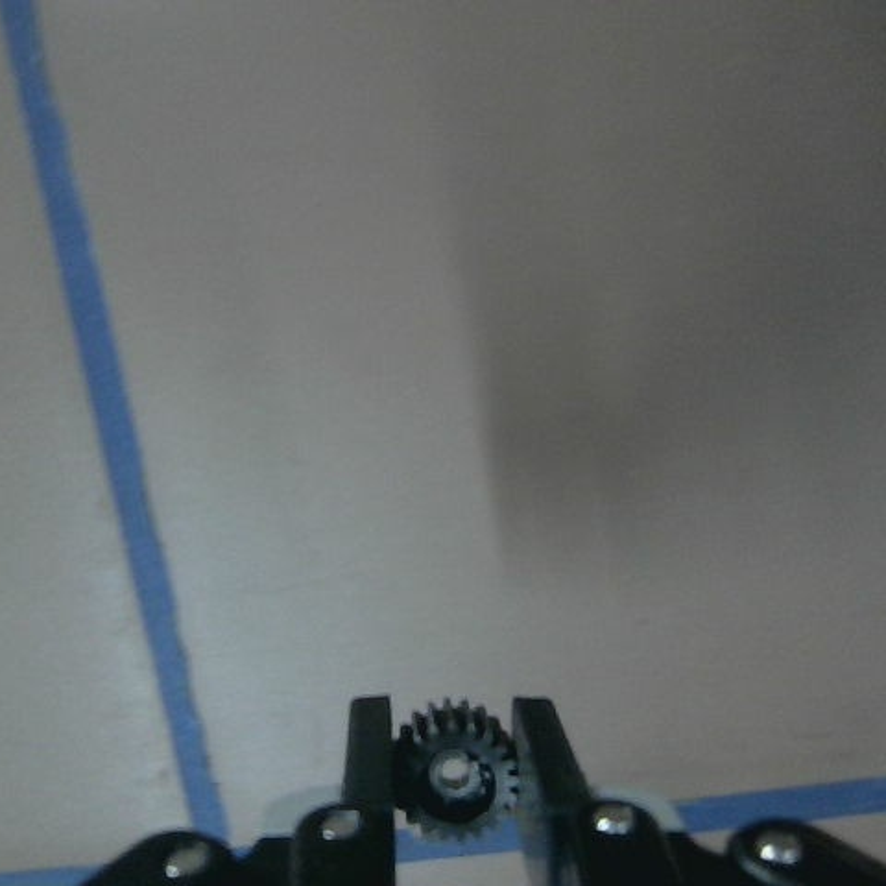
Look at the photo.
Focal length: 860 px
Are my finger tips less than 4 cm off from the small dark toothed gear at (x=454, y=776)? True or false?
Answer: true
